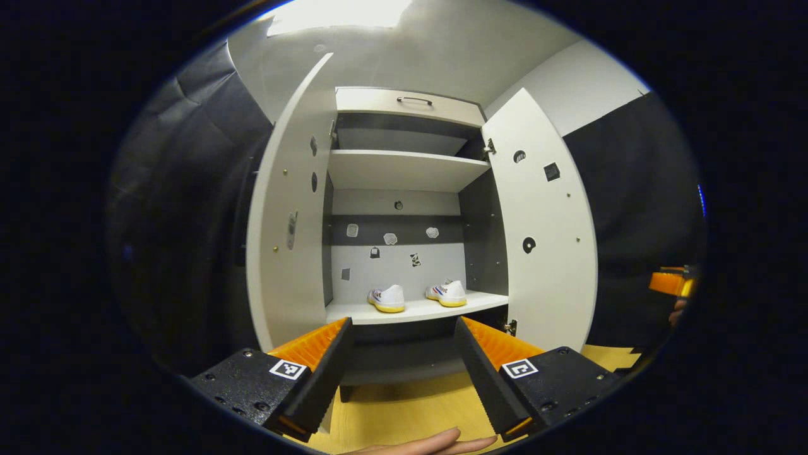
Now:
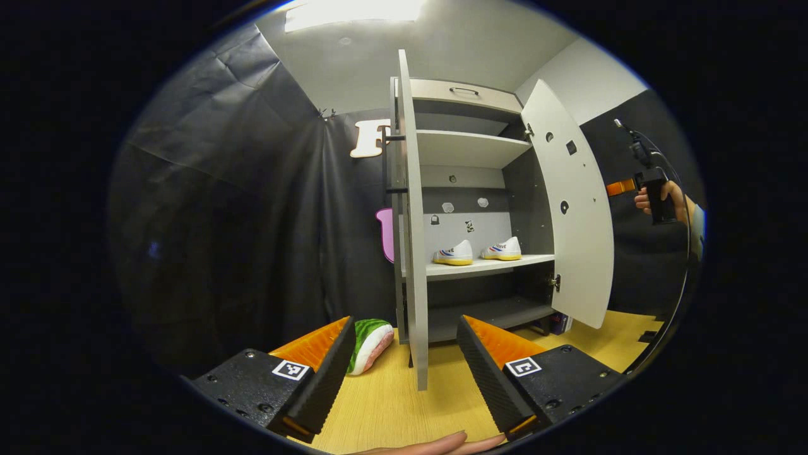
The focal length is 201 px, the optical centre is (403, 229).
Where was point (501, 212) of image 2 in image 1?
[454, 243]
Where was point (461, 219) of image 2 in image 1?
[405, 252]
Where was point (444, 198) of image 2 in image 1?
[388, 228]
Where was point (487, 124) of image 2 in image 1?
[443, 140]
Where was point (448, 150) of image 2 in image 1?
[389, 172]
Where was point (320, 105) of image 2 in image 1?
[273, 118]
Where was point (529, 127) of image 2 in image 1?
[490, 144]
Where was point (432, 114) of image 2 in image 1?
[376, 130]
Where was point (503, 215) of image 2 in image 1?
[456, 247]
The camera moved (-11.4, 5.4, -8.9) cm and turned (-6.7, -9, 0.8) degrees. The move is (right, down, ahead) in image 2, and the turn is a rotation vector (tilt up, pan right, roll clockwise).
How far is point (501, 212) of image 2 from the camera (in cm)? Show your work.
Same point in image 1: (454, 243)
Lens distortion: too large to triangulate
Estimated depth ≈ 78.4 cm
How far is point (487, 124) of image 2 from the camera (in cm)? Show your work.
Same point in image 1: (443, 140)
Lens distortion: too large to triangulate
Estimated depth ≈ 68.3 cm
